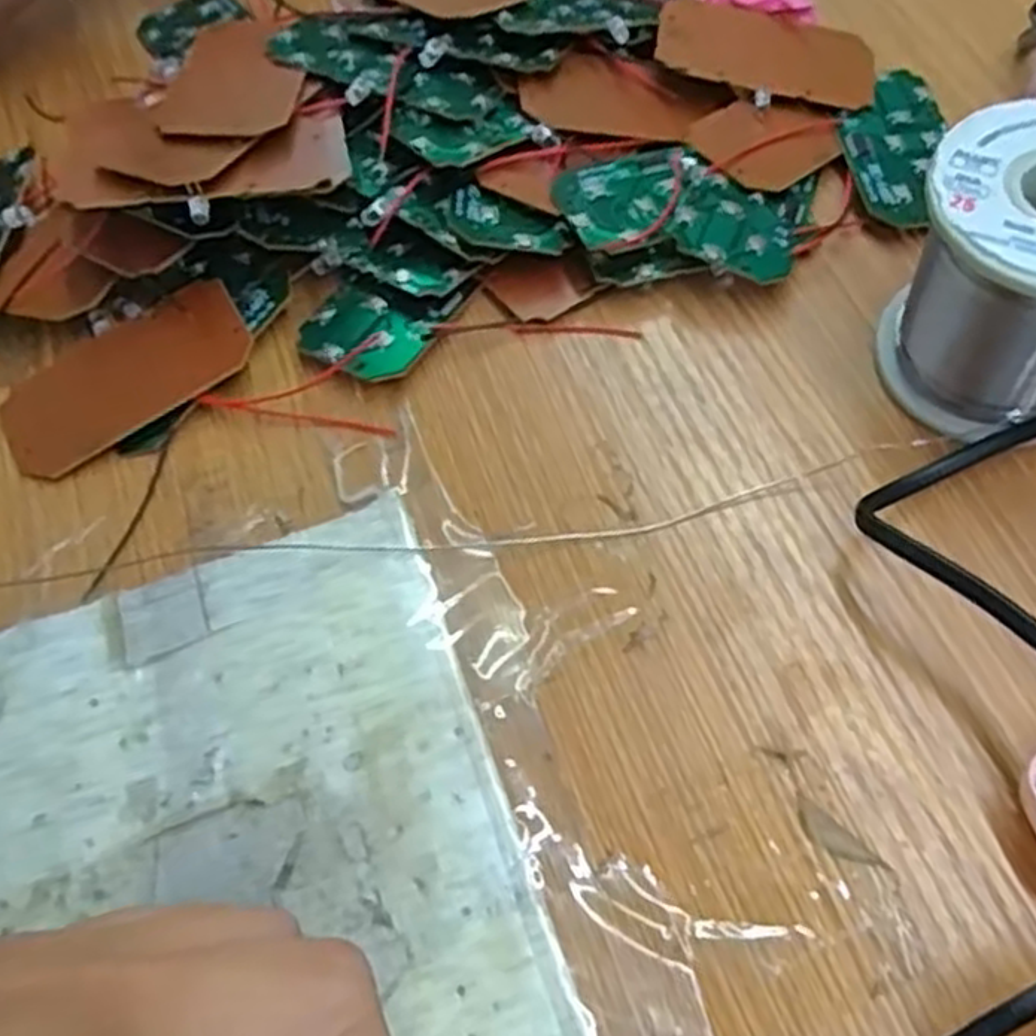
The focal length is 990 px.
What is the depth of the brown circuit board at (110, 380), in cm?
29.0
